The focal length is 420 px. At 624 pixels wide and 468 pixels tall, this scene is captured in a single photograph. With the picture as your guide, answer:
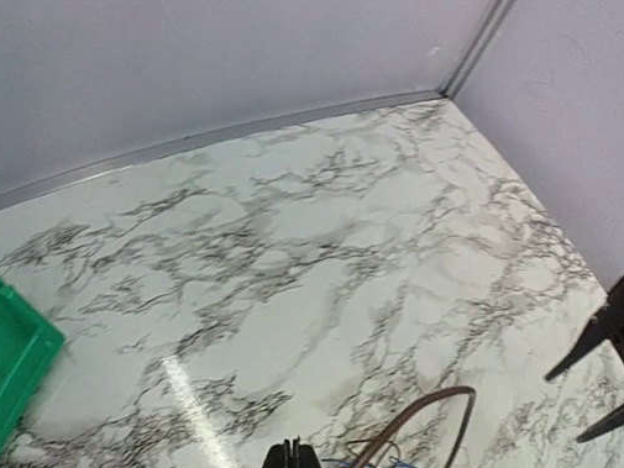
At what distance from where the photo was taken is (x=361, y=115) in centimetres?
64.3

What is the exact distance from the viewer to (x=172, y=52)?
1.340 ft

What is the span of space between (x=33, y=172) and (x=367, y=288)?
1.375 ft

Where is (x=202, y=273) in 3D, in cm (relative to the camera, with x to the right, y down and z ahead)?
(-11.3, 4.1, 41.8)

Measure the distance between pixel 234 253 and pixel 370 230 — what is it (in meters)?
0.17

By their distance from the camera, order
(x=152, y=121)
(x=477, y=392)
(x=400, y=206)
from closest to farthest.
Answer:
(x=477, y=392), (x=152, y=121), (x=400, y=206)

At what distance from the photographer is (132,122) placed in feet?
1.50

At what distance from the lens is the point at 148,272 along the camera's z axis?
40.2 centimetres

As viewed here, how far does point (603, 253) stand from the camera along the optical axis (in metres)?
0.63

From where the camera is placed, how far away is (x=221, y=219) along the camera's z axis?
0.46 metres

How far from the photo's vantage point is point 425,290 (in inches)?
19.12

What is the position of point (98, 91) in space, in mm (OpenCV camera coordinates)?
(-229, -156, 393)

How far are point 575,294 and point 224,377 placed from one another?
538 millimetres

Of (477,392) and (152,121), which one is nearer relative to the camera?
(477,392)

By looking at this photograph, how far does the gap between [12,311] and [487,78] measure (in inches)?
32.57

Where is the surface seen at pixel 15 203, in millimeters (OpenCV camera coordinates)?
(-343, -39, 399)

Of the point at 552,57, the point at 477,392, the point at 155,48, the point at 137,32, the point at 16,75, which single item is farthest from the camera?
the point at 552,57

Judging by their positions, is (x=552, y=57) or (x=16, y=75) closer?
(x=16, y=75)

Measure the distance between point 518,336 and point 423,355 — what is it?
0.16 m

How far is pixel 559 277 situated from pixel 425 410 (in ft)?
1.12

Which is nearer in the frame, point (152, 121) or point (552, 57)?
point (152, 121)

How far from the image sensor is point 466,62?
2.395 feet

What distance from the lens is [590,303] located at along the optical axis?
567 millimetres
